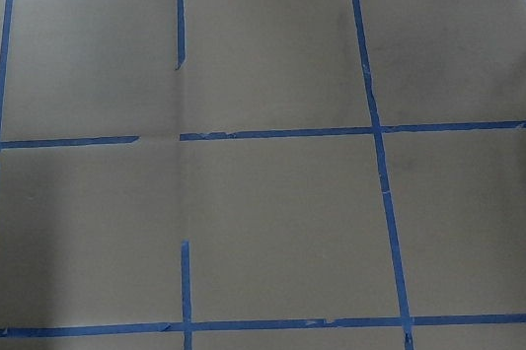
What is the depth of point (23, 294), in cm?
81.0
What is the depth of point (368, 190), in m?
0.840
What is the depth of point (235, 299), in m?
0.796
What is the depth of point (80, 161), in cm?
87.7
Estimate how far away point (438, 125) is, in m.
0.869
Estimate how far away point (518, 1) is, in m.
0.941
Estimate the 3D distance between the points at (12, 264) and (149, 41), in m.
0.350
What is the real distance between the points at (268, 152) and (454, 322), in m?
0.288
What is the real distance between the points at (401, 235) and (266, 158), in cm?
18.4
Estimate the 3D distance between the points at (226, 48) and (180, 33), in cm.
6.8
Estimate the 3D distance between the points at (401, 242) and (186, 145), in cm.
28.4
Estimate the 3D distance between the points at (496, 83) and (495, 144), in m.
0.089
